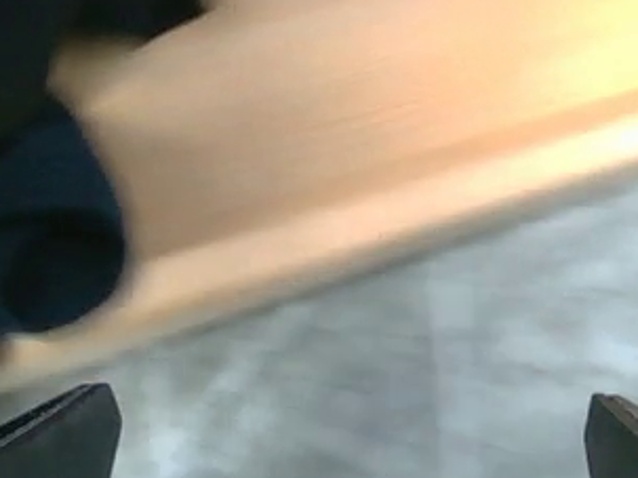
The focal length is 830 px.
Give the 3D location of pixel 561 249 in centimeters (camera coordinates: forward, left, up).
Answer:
(31.7, -9.5, -0.4)

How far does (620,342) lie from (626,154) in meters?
0.081

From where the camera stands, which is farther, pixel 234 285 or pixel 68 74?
pixel 68 74

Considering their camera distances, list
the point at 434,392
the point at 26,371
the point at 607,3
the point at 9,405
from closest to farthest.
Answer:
the point at 26,371, the point at 9,405, the point at 434,392, the point at 607,3

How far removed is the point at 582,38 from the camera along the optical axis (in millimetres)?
337

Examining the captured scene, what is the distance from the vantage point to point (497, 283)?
308mm

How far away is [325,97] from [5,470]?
218 mm

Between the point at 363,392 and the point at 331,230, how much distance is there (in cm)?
7.2

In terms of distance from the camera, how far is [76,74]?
0.944 feet

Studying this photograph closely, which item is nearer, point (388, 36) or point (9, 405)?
point (9, 405)

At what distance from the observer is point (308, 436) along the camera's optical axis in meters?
0.279

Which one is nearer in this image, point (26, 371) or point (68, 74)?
point (26, 371)

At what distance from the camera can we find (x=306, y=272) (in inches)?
9.91

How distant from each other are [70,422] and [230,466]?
151 millimetres

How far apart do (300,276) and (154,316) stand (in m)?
0.048

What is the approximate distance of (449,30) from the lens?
324 mm

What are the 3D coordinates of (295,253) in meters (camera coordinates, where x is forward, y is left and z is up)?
(0.240, 0.006, -0.005)

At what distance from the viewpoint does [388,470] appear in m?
0.282

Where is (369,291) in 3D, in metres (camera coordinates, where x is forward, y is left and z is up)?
(0.296, -0.019, -0.019)

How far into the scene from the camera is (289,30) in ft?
1.013

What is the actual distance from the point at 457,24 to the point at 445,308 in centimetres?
11.2

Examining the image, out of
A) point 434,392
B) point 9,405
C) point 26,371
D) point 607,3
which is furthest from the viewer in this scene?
point 607,3

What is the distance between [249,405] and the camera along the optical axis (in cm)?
27.8
